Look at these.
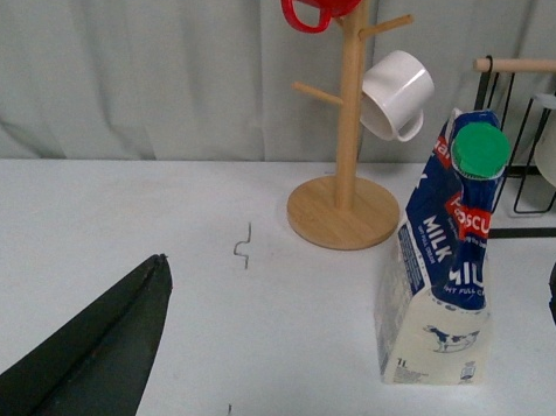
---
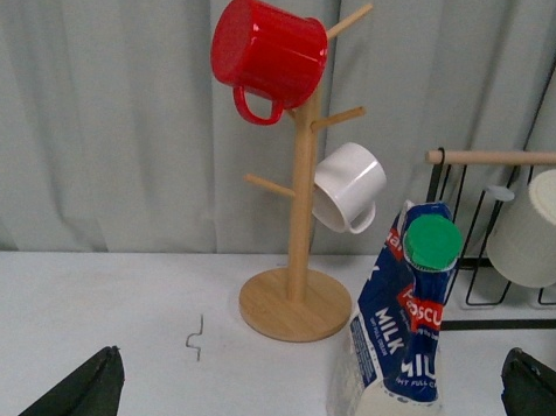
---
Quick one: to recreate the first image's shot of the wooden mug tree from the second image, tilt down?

yes

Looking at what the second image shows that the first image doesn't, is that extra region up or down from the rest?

up

